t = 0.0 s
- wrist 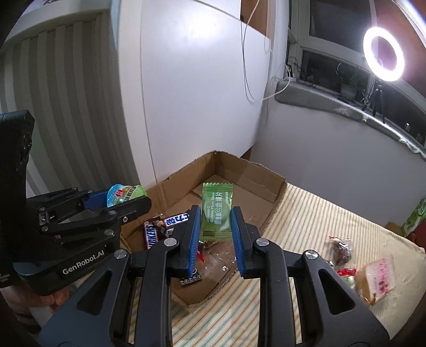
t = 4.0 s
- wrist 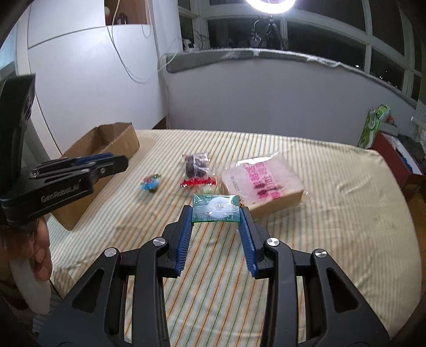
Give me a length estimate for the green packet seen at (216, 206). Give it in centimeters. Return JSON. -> {"result_cm": 3.2}
